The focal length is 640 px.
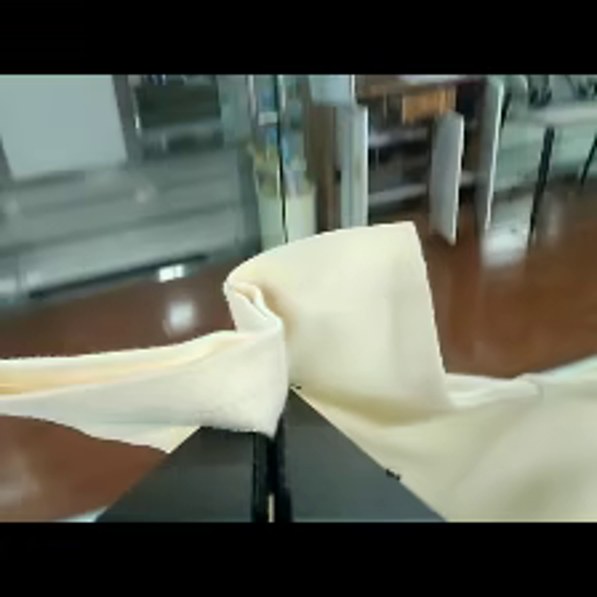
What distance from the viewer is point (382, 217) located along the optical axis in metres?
1.937
